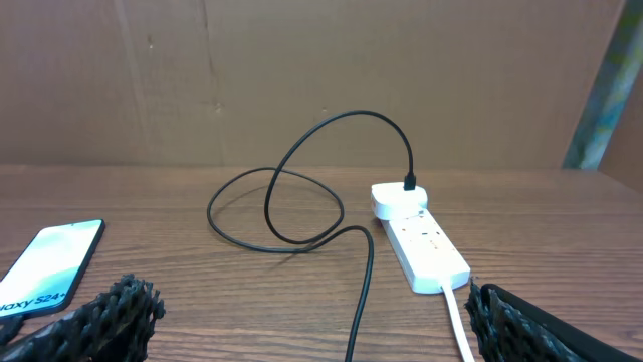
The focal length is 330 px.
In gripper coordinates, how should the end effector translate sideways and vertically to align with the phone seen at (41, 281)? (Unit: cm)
Left by 29.2 centimetres, down by 16.7 centimetres

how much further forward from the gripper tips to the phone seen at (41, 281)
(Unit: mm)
191 millimetres

